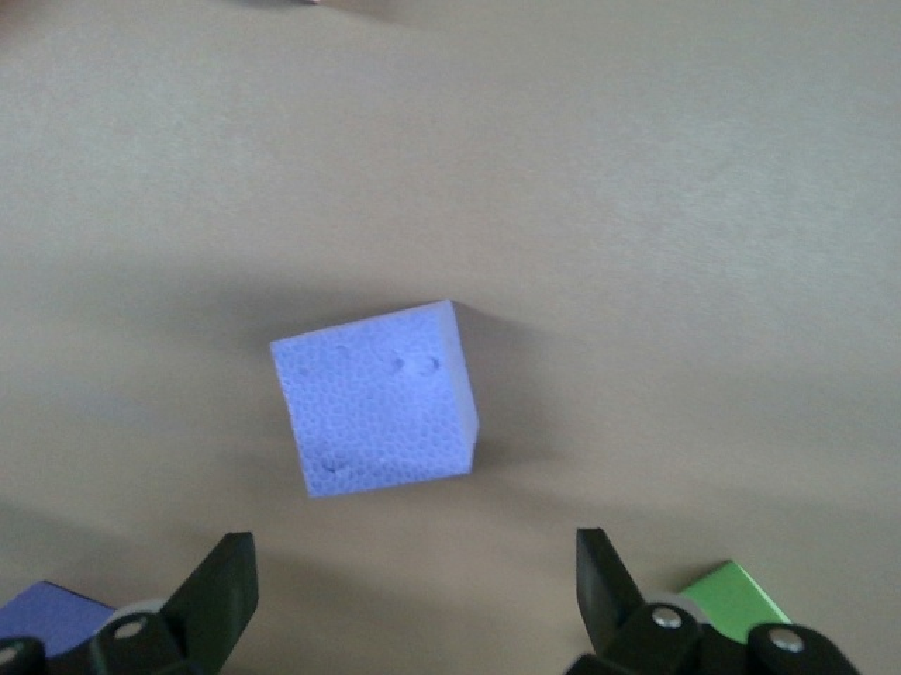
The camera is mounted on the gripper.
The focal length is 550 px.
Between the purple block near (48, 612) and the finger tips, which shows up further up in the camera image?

the finger tips

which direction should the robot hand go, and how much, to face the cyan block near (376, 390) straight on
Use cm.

1.5 to the left, 3.9 up

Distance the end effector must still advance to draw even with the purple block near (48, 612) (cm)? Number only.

9.9

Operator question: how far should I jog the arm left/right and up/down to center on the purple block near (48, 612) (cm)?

19.1 to the left, 8.9 down

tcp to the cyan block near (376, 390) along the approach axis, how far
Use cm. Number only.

2.8

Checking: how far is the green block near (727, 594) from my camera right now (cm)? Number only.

23.3

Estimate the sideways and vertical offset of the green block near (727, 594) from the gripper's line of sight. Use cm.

13.0 to the right, 5.8 down

